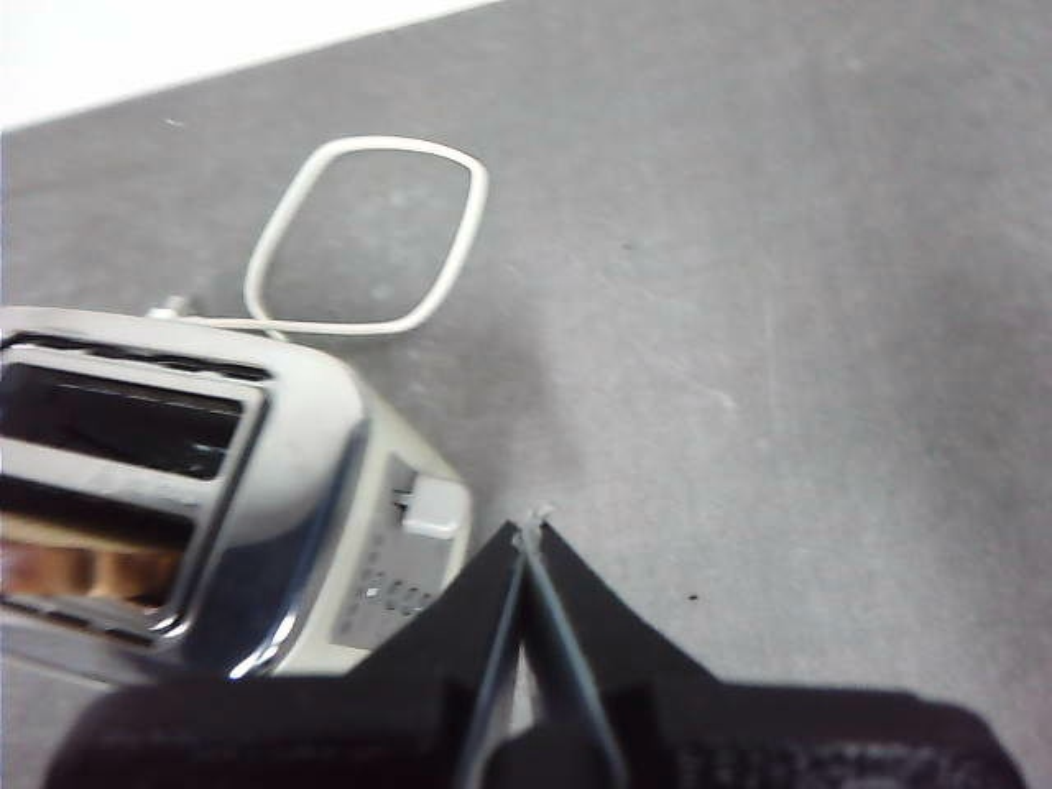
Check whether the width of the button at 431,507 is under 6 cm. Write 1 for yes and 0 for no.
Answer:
1
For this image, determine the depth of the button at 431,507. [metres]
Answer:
0.336
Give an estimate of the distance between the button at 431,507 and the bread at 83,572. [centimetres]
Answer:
13.5
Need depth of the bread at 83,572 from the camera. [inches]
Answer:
11.0
